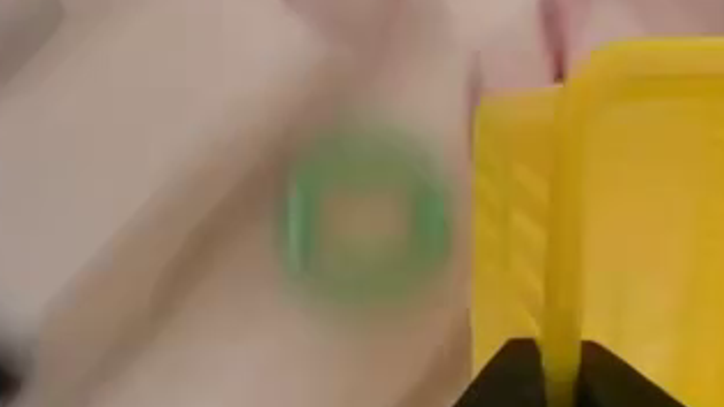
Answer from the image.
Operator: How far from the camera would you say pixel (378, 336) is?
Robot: 228 millimetres
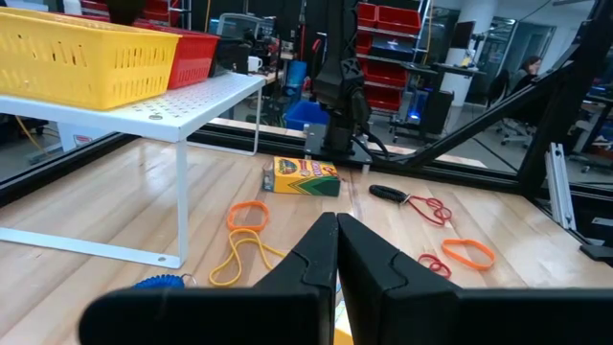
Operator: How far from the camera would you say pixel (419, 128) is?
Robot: 3534 millimetres
